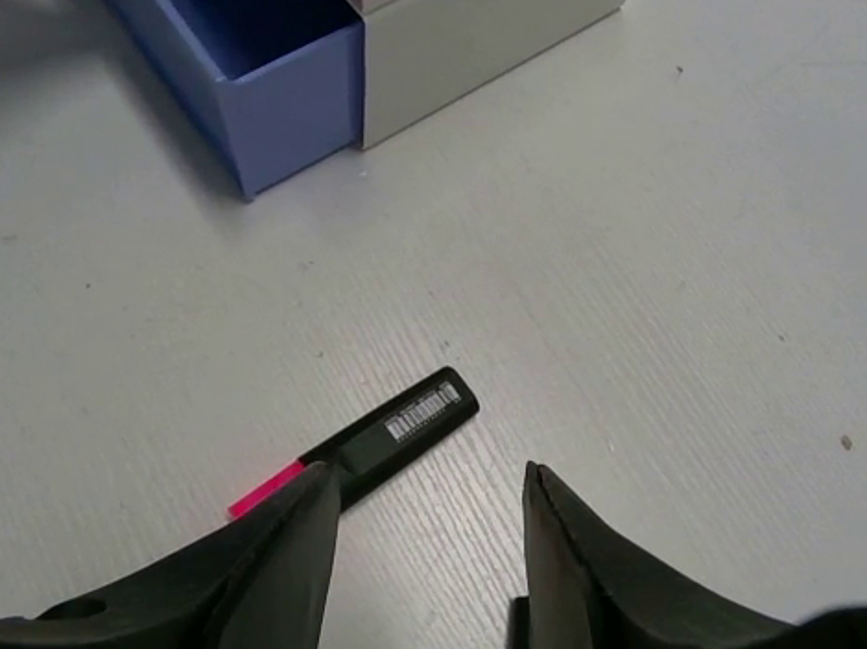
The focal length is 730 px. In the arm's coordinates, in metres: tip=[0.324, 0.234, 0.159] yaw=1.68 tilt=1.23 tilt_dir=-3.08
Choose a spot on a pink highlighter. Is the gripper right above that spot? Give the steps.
Pink highlighter: at (379, 436)
Where the gripper would land: (389, 565)
Offset right in the image ≈ -0.007 m
Offset up in the image ≈ 0.048 m
Image right, in the arm's axes = (cos(yaw), sin(yaw)) = (cos(1.68), sin(1.68)) = (-0.109, 0.994)
Image up, in the arm's axes = (-sin(yaw), cos(yaw)) = (-0.994, -0.109)
Move = offset right × image right + offset up × image up = -0.007 × (-0.109, 0.994) + 0.048 × (-0.994, -0.109) = (-0.047, -0.012) m
Target = tip + move = (0.324, 0.234) + (-0.047, -0.012) = (0.277, 0.222) m
Length of the move = √((-0.047)² + (-0.012)²) = 0.049 m
Lined up (within 0.02 m)? 0.049 ≥ 0.02, so no
